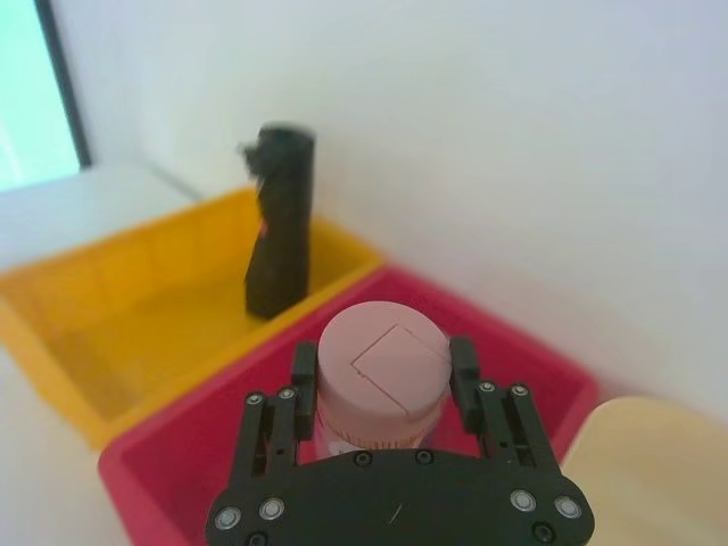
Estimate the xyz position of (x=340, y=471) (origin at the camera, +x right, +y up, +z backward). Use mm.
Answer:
(-5, -50, -112)

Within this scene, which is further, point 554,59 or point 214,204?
point 214,204

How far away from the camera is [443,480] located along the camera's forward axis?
107mm

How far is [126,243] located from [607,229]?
0.344 metres

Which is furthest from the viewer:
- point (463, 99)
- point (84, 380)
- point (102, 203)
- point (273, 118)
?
point (102, 203)

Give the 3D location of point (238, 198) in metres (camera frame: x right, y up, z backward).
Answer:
(-0.116, 0.071, -0.424)

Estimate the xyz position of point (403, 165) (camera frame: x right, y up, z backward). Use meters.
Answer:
(0.031, 0.078, -0.325)

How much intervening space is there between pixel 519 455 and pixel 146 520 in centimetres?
16.1

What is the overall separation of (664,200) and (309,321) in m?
0.212

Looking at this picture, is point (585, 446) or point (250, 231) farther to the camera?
point (250, 231)

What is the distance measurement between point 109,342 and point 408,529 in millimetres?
330

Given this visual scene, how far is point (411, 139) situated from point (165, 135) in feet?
1.214

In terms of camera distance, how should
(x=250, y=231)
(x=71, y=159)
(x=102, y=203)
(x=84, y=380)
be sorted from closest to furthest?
(x=84, y=380) → (x=250, y=231) → (x=102, y=203) → (x=71, y=159)

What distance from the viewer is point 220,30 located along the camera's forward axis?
39.2 centimetres

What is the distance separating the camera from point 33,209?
0.491 meters

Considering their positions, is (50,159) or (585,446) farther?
(50,159)

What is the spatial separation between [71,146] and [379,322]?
2.738 ft

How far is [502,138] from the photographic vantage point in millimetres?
268

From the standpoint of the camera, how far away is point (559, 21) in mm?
221

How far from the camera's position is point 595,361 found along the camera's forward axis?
29.0cm

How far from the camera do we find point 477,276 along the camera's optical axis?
0.324m

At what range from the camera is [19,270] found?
30.9cm

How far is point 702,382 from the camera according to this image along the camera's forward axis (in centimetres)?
25.3
